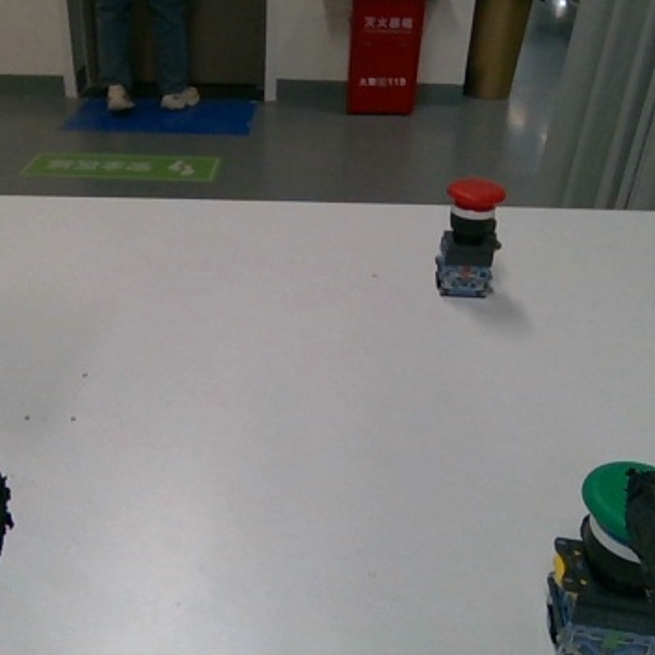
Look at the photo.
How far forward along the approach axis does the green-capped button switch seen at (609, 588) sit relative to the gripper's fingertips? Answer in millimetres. roughly 94 millimetres
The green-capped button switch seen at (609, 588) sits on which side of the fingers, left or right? right
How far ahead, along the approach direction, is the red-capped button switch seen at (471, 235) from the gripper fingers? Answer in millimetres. roughly 377 millimetres
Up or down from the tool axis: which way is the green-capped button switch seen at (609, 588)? down
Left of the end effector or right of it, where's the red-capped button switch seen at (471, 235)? right
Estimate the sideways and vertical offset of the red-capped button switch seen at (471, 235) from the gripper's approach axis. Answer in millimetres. right by 141 millimetres, down by 123 millimetres
